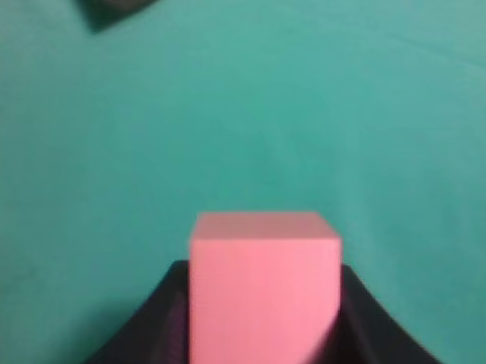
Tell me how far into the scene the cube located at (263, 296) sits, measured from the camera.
97 millimetres
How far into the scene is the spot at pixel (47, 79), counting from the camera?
252 millimetres
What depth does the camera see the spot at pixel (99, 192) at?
255 millimetres
